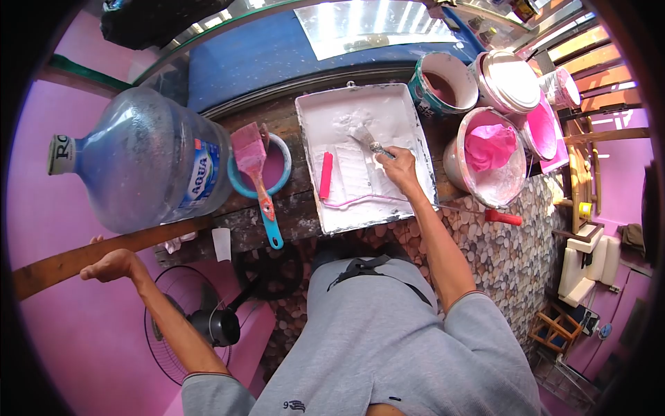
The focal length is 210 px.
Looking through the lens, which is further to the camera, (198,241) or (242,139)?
(198,241)

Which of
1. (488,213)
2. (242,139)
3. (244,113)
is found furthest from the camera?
(244,113)

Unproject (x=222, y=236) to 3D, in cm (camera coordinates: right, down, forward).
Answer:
(-31.5, 6.7, 54.4)

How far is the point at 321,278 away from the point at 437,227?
0.31 metres

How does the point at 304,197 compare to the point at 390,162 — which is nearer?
the point at 390,162

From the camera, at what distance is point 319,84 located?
50.4cm

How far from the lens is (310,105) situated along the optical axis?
0.49 metres

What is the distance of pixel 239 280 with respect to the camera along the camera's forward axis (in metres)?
1.31

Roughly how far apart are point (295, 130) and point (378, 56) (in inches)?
12.34

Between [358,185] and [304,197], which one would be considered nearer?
[358,185]

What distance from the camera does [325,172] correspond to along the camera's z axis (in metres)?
0.48

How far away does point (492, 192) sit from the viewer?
464 millimetres

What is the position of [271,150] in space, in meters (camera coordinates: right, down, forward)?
(-0.147, -0.147, 0.477)

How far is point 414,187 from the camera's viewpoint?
374mm

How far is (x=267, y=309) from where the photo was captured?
1321 mm

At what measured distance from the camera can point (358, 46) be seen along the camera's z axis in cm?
70.7

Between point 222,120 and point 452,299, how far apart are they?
2.329 ft

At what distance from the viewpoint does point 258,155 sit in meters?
0.40

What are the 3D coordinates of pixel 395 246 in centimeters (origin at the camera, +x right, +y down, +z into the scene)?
(21.9, 12.1, 73.4)

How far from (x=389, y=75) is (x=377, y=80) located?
4.0 centimetres

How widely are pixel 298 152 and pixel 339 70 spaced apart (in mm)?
251

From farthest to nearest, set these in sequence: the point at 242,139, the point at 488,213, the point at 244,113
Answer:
the point at 244,113
the point at 488,213
the point at 242,139

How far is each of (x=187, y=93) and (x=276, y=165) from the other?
0.41m
